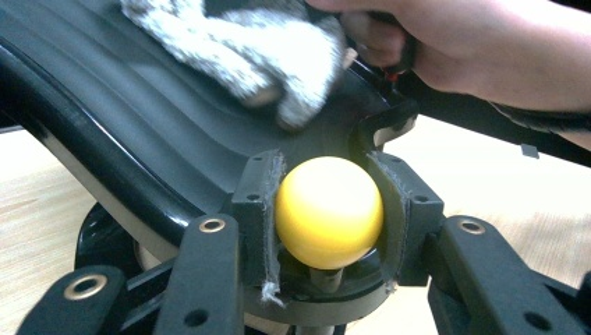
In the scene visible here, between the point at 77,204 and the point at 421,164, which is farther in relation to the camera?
the point at 421,164

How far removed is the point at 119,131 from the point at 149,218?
2.00 inches

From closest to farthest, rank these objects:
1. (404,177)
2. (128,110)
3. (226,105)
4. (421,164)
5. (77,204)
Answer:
(404,177)
(128,110)
(226,105)
(77,204)
(421,164)

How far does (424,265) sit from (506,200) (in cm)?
33.6

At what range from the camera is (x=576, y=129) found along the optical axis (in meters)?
0.18

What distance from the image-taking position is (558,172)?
40.8 cm

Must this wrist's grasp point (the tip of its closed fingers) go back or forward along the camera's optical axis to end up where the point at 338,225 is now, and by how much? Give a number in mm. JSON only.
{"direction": "back", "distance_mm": 33}

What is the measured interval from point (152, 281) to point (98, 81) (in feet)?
0.32

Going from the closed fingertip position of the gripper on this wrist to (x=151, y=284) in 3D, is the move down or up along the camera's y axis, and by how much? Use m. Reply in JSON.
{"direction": "down", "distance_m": 0.018}

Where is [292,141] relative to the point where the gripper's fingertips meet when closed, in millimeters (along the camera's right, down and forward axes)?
(-12, -23, 61)

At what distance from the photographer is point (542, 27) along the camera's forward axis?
154 millimetres

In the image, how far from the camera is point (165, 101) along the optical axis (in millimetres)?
147

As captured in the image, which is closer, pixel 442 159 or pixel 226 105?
pixel 226 105

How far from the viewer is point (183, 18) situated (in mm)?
166

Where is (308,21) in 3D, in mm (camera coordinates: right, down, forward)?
(8, -87, 180)

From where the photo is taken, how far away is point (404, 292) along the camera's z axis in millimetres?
227

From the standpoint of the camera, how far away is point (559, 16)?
15.4cm

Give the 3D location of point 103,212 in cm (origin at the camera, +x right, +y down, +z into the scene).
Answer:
(-15.9, 3.7, 24.9)

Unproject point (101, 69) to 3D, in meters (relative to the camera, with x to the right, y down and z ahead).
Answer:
(-0.087, -0.044, 0.134)

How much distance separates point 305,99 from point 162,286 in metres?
0.12

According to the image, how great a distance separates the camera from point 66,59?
0.11 metres

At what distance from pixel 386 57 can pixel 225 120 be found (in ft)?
0.36

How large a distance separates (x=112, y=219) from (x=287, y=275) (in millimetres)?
208

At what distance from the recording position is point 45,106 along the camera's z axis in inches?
4.15

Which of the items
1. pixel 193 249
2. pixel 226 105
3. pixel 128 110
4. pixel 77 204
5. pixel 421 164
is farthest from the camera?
pixel 421 164

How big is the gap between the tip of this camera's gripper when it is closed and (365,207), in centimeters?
3.0

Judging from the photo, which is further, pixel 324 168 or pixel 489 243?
pixel 324 168
